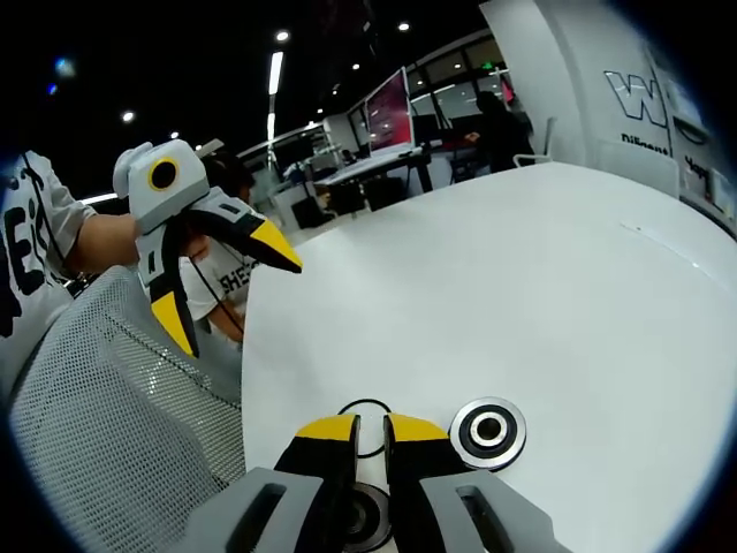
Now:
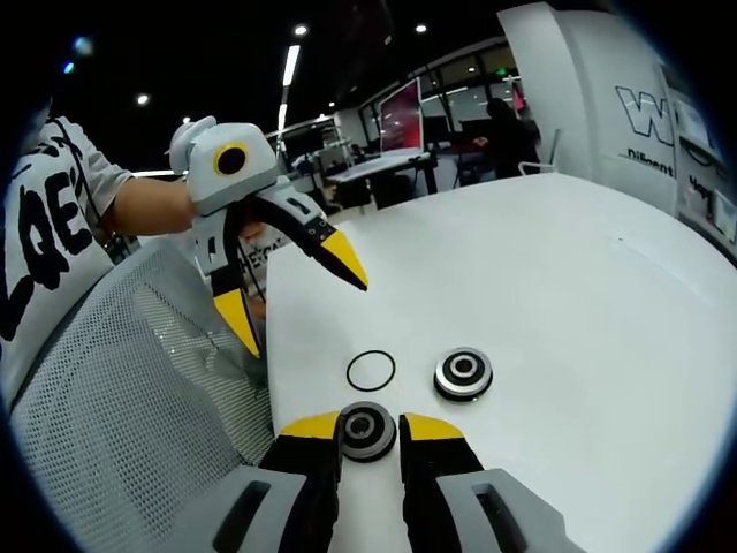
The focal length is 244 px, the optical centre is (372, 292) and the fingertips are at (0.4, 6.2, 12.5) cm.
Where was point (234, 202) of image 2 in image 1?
[172, 216]
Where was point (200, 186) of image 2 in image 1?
[139, 204]
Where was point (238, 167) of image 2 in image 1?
[171, 180]
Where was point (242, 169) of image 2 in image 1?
[174, 182]
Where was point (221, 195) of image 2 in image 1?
[159, 210]
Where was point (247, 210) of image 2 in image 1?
[185, 223]
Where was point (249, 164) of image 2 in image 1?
[180, 175]
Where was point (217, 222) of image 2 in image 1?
[156, 238]
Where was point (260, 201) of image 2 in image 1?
[196, 211]
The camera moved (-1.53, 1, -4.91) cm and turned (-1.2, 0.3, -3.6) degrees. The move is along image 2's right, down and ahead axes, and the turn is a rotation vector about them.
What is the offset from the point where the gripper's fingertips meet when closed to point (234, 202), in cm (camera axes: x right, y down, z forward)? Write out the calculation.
Same point in image 1: (172, 216)
Lens distortion: too large to triangulate
Estimated depth ≈ 17.2 cm
Right of the camera ≈ -11.6 cm
Down from the camera ≈ -7.6 cm
From the fingertips = (right, down, depth) − fingertips = (-11.6, -7.6, 17.2) − (0.4, 6.2, 12.5) = (-12.0, -13.8, 4.7) cm
Would closing now pinch that exact spot? no
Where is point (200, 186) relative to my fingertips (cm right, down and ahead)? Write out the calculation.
Same point in image 1: (139, 204)
Lens distortion: too large to triangulate
Estimated depth ≈ 13.1 cm
Right of the camera ≈ -12.3 cm
Down from the camera ≈ -7.6 cm
From the fingertips = (right, down, depth) − fingertips = (-12.3, -7.6, 13.1) − (0.4, 6.2, 12.5) = (-12.7, -13.8, 0.6) cm
Would closing now pinch that exact spot? no
